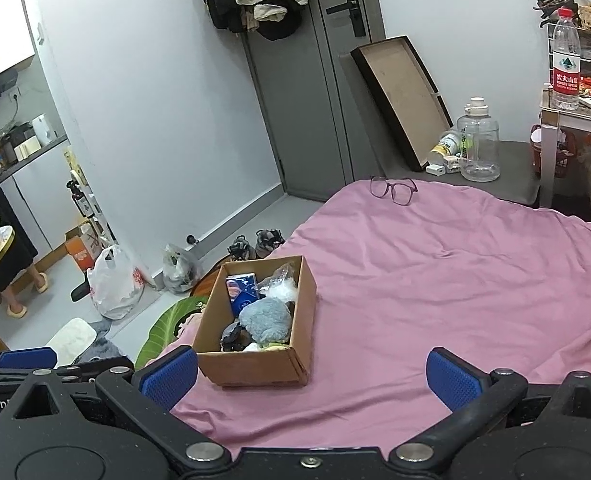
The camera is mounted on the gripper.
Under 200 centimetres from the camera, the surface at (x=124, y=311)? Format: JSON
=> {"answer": true}
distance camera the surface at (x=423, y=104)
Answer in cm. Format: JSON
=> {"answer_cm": 109}
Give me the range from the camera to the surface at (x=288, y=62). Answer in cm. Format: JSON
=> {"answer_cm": 153}
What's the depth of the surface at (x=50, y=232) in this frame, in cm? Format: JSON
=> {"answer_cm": 211}
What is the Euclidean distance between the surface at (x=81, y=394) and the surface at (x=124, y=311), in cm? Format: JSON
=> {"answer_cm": 160}
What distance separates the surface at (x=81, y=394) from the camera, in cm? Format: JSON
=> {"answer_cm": 7}
